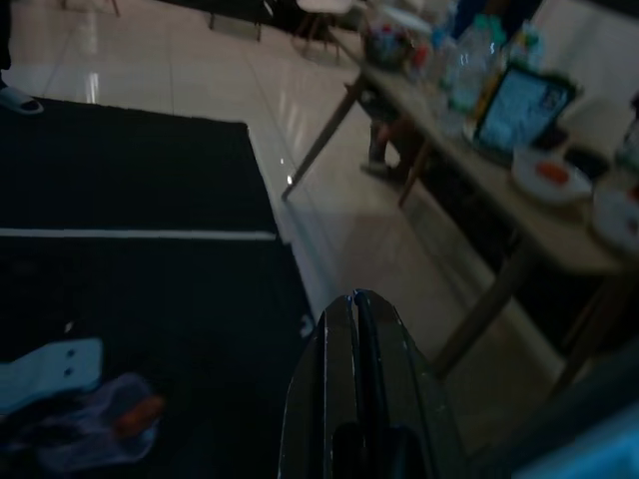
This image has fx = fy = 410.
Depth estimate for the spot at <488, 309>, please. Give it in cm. 89.6
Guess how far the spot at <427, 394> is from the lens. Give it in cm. 7.4
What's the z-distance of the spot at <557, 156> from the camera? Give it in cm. 92.3
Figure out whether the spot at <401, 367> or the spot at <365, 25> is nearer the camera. spot at <401, 367>
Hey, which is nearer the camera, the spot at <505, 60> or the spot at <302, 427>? spot at <302, 427>
